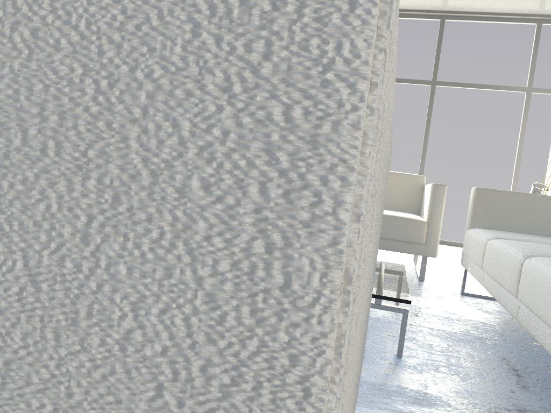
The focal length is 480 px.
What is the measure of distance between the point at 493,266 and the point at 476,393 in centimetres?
67

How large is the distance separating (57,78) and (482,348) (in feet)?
5.87

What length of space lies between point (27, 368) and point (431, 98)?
5.49 m

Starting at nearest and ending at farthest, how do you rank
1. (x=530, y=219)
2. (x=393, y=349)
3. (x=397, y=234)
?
(x=393, y=349) < (x=530, y=219) < (x=397, y=234)

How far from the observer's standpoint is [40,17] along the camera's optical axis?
18 centimetres

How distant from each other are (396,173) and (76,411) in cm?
341

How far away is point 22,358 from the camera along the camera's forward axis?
0.18 metres

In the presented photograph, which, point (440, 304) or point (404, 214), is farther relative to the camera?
point (404, 214)

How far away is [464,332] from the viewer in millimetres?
1864

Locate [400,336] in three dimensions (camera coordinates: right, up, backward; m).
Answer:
(0.39, -0.40, -1.48)

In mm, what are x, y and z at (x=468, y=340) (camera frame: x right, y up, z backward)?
(709, -494, -1755)

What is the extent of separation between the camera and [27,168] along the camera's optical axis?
18cm

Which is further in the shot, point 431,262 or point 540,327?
point 431,262

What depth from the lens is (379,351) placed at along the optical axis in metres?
1.51

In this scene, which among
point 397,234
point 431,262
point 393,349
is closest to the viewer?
point 393,349

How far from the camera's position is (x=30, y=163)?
181mm

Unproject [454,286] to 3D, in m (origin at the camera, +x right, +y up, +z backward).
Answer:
(1.06, -0.47, -2.82)

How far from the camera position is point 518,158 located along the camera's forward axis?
16.5 feet

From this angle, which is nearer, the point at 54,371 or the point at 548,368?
the point at 54,371

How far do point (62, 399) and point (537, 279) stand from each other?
1.37 meters

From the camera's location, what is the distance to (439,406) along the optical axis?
3.84ft

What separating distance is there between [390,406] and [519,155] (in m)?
4.63

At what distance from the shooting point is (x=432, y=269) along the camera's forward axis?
337 centimetres
